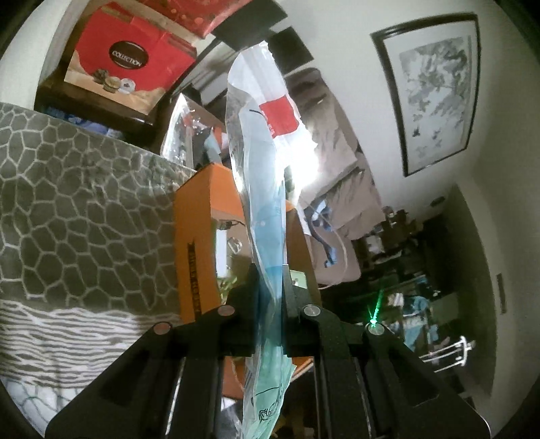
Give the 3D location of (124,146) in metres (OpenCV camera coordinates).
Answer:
(-0.213, -0.105, 0.242)

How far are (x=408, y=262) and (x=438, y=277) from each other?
655 mm

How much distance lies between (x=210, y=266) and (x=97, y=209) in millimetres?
159

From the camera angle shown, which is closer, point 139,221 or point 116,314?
point 116,314

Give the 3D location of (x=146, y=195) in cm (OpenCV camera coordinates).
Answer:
(-17.2, -3.1, 25.9)

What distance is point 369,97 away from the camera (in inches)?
41.31

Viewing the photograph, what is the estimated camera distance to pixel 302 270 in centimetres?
41.7

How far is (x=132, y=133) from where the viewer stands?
52.3 cm

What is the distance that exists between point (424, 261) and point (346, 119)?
10.555ft

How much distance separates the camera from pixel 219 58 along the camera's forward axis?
2.523ft

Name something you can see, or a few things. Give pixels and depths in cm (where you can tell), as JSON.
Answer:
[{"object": "grey honeycomb-patterned cushion", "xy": [84, 209]}, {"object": "orange cardboard box", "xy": [194, 216], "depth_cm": 25.1}]

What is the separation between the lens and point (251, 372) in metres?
0.085

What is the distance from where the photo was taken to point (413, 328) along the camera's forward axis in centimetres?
185.6

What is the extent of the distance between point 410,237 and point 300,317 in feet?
13.063

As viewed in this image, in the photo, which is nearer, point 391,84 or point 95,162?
point 95,162

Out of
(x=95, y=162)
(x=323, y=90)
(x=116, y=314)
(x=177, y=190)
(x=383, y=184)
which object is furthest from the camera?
(x=383, y=184)

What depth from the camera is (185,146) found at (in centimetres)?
59.0

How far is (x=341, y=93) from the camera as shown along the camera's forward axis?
102.5cm
